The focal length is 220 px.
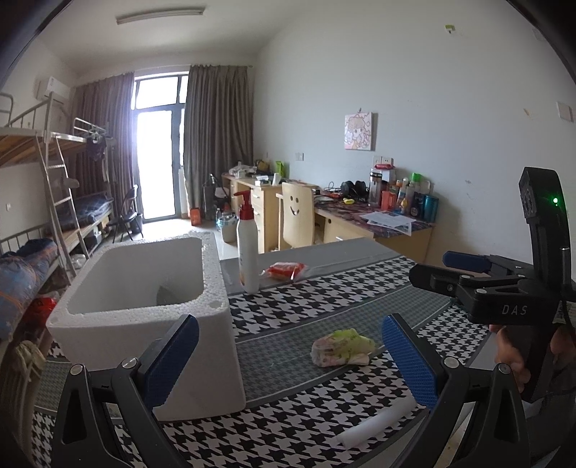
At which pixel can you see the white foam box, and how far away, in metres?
(143, 309), 0.132 metres

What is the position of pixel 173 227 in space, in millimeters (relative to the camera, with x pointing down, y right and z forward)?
(-359, -1793, 3076)

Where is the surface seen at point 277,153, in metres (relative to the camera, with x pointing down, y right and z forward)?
(-1.270, -0.162, 2.720)

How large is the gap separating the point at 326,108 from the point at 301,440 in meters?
2.16

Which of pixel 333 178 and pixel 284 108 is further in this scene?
pixel 284 108

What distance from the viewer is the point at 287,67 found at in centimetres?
207.5

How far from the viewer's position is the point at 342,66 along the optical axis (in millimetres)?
1370

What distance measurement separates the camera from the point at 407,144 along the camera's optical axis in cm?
112.4

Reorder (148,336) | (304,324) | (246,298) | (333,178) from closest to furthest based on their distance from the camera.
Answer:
(148,336) → (304,324) → (246,298) → (333,178)

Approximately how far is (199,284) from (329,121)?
1919 millimetres

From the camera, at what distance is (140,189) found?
3.00 meters

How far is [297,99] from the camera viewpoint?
2.06m

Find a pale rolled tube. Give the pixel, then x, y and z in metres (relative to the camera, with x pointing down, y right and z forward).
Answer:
(378, 419), at (0.197, 0.103, 0.187)

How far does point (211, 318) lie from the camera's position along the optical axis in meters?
0.14

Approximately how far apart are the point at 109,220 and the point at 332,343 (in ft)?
11.86

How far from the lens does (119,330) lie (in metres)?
0.11

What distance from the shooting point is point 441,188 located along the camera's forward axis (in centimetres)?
100.0

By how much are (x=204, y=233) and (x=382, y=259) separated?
19.44 inches

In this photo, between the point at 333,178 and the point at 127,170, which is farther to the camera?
the point at 127,170
